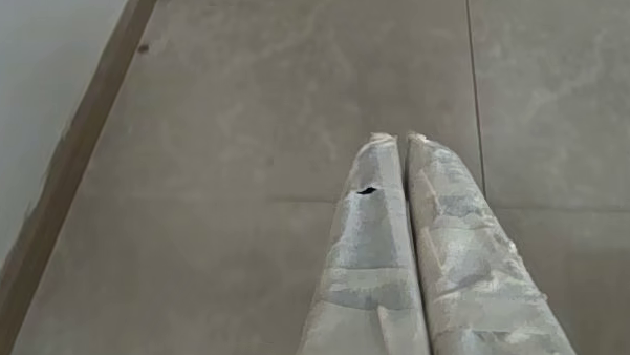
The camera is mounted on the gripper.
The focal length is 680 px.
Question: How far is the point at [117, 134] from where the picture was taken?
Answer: 111.4 cm

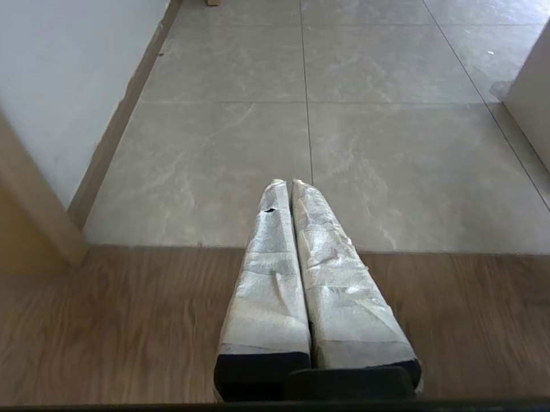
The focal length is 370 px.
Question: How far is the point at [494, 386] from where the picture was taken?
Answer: 71.9 cm

